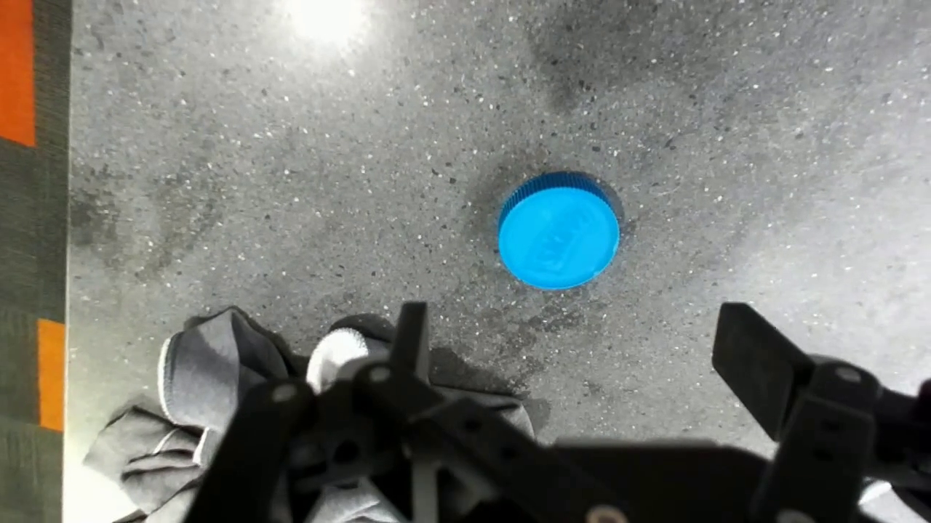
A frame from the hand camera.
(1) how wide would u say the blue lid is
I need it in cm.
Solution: 7.2cm
